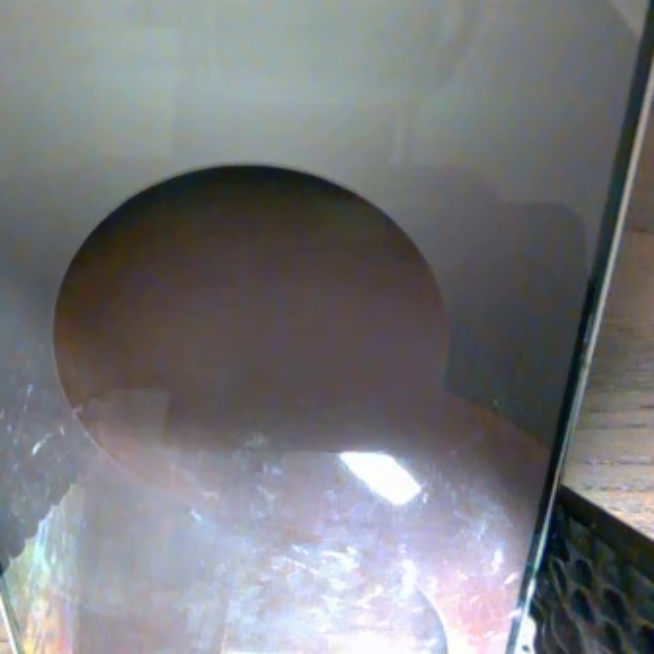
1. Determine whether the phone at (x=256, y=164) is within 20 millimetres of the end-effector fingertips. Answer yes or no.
no
